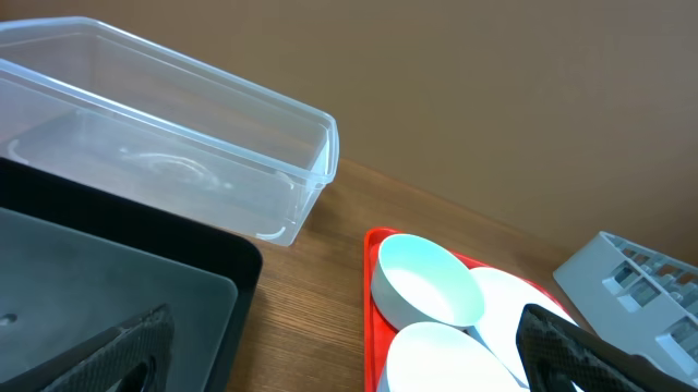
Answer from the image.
<question>Is the black tray near (110, 294) sitting left or right of the fingertips?</question>
<answer>left</answer>
<question>Question for the scene: gripper goes 30 cm ahead in its facing direction — is the black tray near (110, 294) still beyond it?</question>
<answer>no</answer>
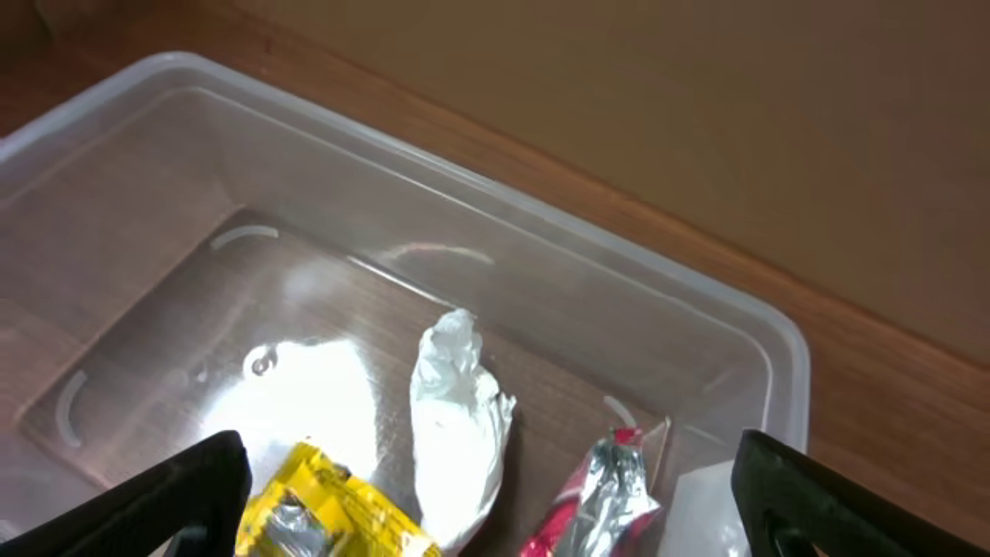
<question>Is the tissue near (457, 409) sitting left or right of the fingertips?</question>
<answer>left</answer>
<question>Question for the scene: gripper goes 5 cm ahead in its facing direction — is the tissue near (457, 409) still beyond it?</question>
<answer>yes</answer>
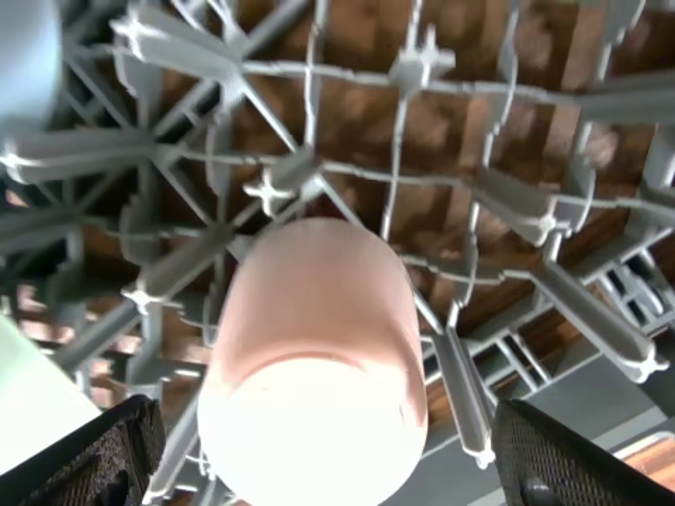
<question>Is the dishwasher rack near (613, 106) sitting left or right of the fingertips?</question>
<answer>right</answer>
<question>Question for the scene: gripper goes 21 cm ahead in its facing direction — is the dishwasher rack near (613, 106) still beyond it?</question>
<answer>no</answer>
